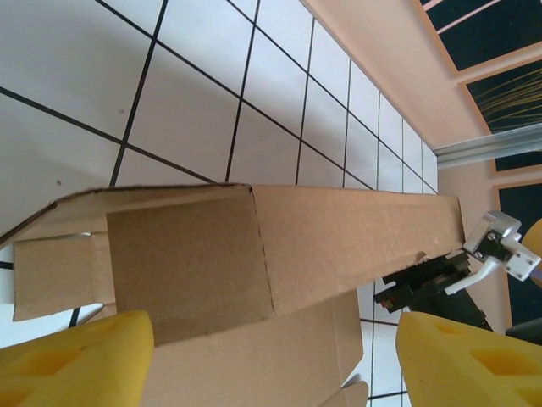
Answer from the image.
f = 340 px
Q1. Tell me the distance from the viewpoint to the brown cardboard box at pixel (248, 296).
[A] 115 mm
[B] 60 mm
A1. [A] 115 mm

